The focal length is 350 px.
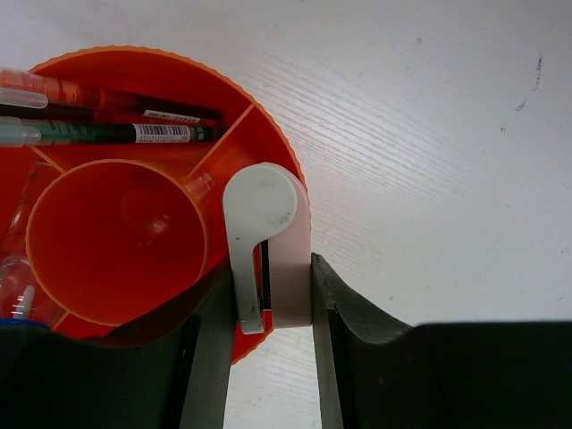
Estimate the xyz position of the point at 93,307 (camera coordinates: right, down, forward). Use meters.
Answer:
(-0.073, 0.034, 0.132)

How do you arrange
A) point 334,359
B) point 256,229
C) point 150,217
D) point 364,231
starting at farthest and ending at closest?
point 364,231 > point 150,217 > point 256,229 > point 334,359

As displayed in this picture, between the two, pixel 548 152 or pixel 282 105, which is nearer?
pixel 282 105

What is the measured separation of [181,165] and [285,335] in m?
0.162

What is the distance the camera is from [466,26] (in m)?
0.249

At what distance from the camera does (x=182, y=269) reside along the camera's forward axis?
21.2 centimetres

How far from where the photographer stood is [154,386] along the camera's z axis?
2.25 inches

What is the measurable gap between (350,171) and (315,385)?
6.61 inches

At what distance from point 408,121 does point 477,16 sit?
8.9 centimetres

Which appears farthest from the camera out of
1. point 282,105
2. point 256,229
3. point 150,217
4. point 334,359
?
point 282,105

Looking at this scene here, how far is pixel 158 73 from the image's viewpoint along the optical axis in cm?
15.2

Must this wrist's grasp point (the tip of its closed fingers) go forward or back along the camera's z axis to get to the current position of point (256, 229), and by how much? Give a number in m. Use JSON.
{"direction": "back", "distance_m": 0.026}

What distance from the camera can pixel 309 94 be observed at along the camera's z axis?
9.48 inches

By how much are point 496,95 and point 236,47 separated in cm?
19.3

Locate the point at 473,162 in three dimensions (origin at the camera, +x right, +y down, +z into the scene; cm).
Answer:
(14.0, -4.1, 26.5)

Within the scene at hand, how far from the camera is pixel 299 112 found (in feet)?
0.793

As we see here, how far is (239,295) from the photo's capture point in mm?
131

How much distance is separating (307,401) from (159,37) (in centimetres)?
28.2

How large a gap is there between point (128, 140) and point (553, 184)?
30.9 centimetres

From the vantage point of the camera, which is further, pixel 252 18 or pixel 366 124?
pixel 366 124

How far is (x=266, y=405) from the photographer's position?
27.1 cm

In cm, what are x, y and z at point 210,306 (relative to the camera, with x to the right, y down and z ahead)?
(-2.1, 2.4, 9.4)

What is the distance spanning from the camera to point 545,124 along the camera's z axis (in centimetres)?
27.0

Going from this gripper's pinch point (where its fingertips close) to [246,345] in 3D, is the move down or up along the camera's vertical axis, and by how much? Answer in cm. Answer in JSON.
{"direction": "down", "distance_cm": 3.9}

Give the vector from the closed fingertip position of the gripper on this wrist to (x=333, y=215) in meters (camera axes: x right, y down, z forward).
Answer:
(0.038, -0.020, 0.107)

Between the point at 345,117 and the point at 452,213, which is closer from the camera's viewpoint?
the point at 345,117

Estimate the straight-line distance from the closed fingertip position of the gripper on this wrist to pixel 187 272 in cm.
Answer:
8.2
